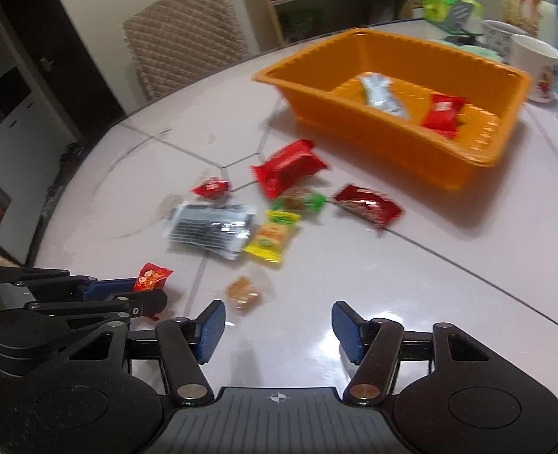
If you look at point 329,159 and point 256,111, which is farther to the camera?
point 256,111

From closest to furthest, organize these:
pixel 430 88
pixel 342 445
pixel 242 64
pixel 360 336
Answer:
pixel 342 445, pixel 360 336, pixel 430 88, pixel 242 64

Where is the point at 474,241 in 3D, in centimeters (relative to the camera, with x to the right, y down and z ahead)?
(15.7, 1.1, 19.8)

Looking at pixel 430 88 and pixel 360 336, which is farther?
pixel 430 88

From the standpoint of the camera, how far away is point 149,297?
194mm

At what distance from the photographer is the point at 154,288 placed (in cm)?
20.8

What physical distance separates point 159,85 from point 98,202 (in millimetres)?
864

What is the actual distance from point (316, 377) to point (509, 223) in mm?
205

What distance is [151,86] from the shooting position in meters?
1.00

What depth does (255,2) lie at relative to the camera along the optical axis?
3.477 ft

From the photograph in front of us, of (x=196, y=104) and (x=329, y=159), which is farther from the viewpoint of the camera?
(x=196, y=104)

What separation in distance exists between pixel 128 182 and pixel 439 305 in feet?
1.31

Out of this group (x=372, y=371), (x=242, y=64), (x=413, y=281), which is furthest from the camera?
(x=242, y=64)

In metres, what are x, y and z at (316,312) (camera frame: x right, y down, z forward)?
(0.027, 0.061, 0.202)

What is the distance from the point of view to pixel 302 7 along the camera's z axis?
111.9cm

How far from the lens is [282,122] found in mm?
358

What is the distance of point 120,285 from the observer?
201mm

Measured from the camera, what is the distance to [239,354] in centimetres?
19.6

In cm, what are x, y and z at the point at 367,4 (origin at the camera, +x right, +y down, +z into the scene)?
(42.3, -107.7, 106.8)

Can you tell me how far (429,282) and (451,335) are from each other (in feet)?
0.42

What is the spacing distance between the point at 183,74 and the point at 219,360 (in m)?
1.14

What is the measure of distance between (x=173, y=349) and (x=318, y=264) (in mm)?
163

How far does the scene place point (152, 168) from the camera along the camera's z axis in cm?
37.7
